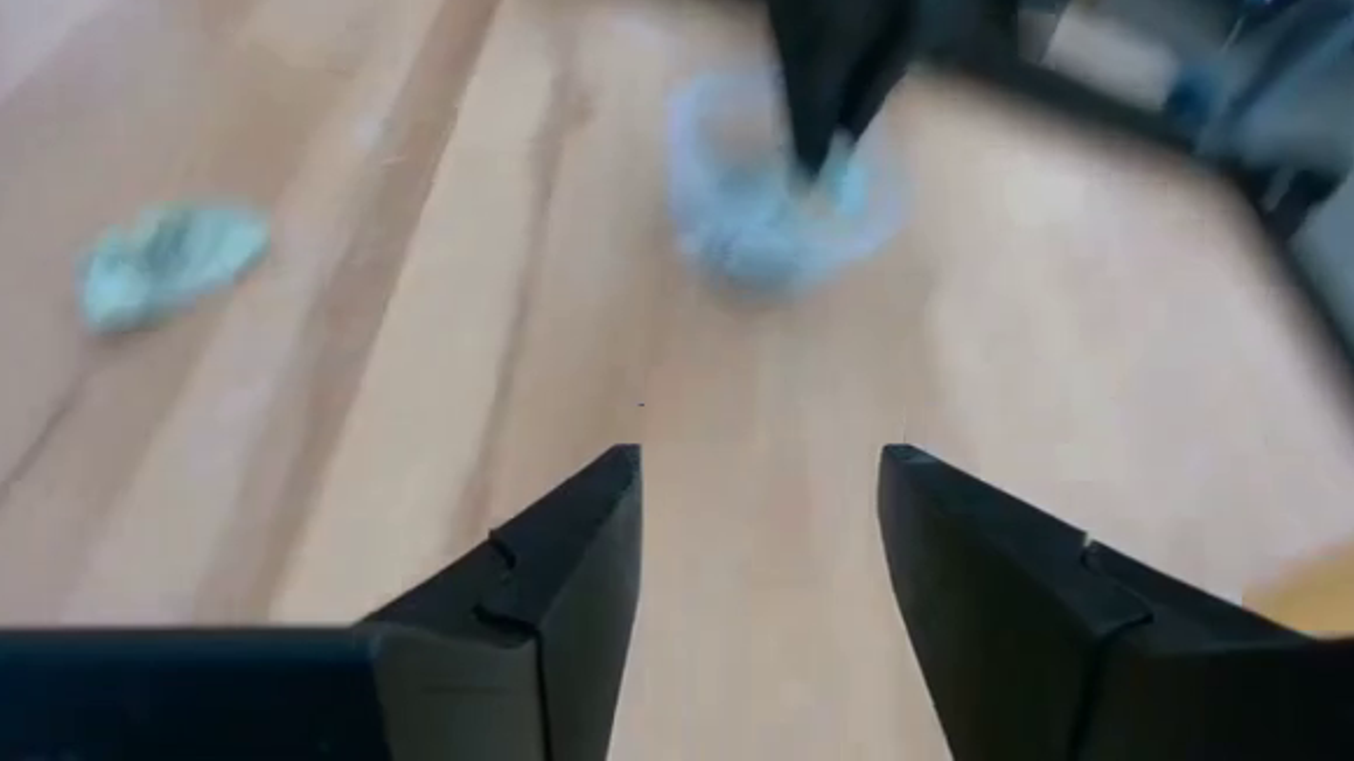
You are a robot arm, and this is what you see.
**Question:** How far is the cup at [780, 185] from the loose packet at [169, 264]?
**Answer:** The actual distance between the cup at [780, 185] and the loose packet at [169, 264] is close to 22.3 centimetres.

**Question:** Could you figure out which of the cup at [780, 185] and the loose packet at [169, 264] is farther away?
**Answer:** Between the cup at [780, 185] and the loose packet at [169, 264], the more distant from the lens is the cup.

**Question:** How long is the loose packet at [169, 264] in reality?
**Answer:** Measured along its longest side, the loose packet at [169, 264] is about 5.9 centimetres.

